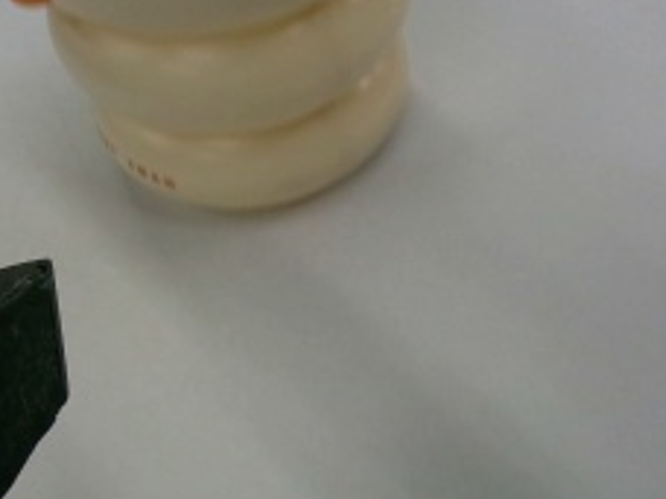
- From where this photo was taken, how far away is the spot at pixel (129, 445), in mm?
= 159
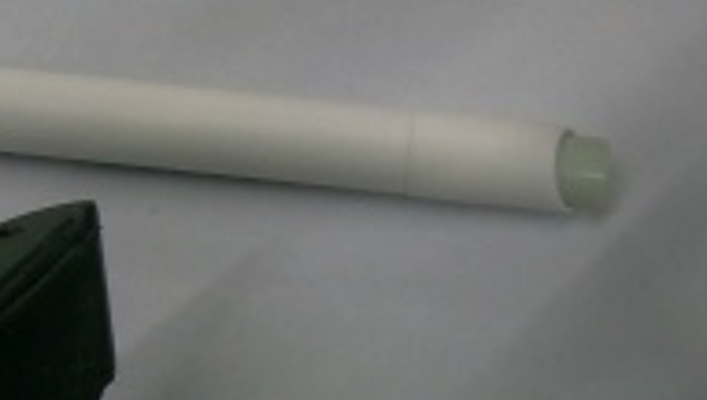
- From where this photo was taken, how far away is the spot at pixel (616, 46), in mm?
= 132
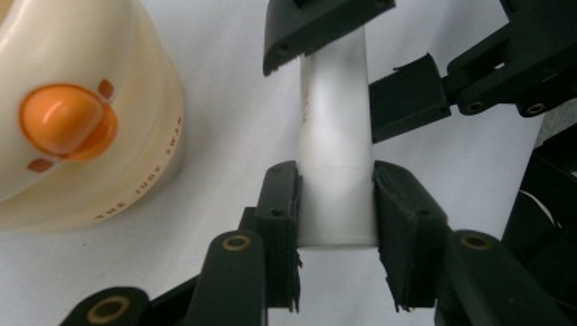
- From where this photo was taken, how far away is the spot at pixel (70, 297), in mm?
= 147
